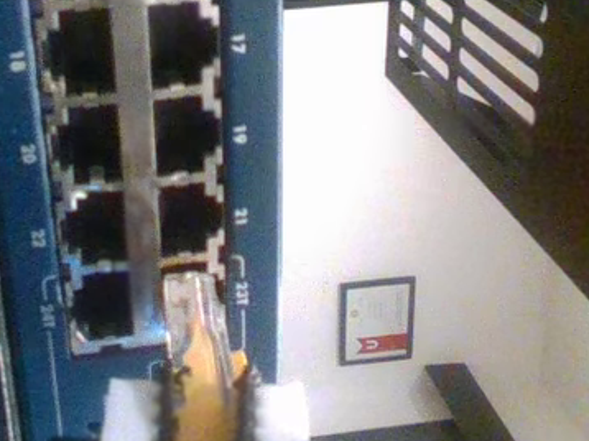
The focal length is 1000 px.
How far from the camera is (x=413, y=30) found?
0.57 meters

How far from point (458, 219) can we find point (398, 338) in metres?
0.65

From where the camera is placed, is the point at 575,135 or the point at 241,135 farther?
the point at 575,135

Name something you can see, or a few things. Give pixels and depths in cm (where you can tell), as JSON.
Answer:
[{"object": "blue network switch", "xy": [245, 41], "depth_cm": 14.2}, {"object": "clear plug", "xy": [191, 318]}]

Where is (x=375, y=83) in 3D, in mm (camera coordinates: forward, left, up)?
(3799, -306, 519)

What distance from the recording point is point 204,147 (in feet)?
0.49

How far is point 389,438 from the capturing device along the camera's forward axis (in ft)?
14.68

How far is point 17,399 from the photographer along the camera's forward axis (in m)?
0.16

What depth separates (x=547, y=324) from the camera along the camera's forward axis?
461.0cm

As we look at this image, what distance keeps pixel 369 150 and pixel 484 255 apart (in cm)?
77.7

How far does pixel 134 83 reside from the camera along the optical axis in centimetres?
14.1

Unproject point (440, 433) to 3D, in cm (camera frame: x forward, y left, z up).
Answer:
(450.1, -63.2, -93.0)

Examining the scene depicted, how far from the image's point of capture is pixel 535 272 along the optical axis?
14.595 feet

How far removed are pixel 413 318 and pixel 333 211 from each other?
0.72m

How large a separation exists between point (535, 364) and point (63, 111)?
187.92 inches

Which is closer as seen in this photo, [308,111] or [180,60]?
[180,60]

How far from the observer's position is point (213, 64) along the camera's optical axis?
14.3cm
